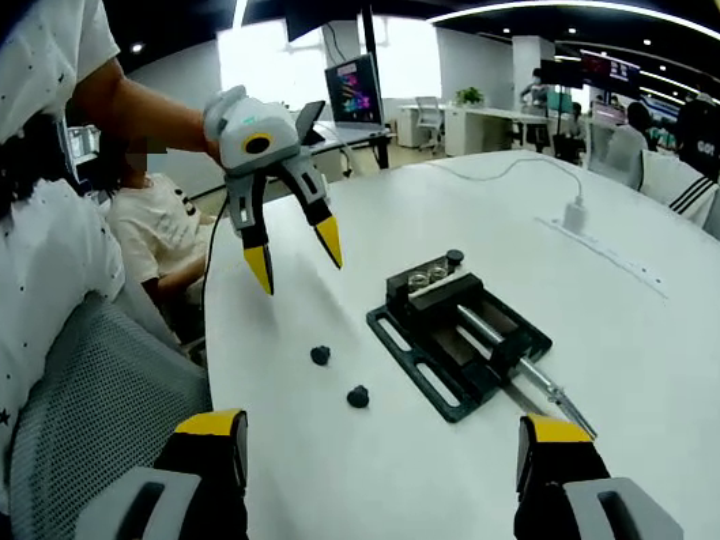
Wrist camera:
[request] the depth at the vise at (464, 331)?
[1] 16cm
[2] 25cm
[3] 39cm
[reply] 2
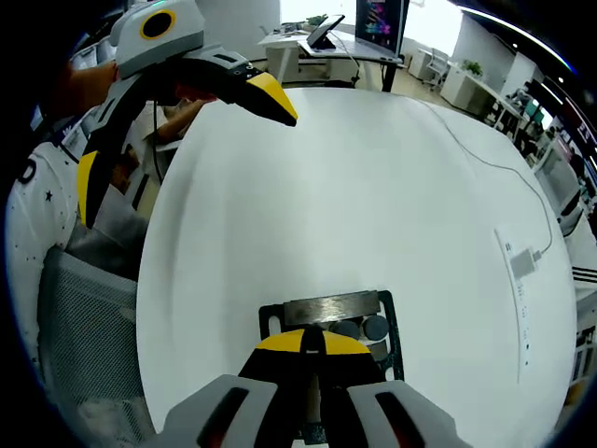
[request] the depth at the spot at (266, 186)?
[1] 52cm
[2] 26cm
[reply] 2
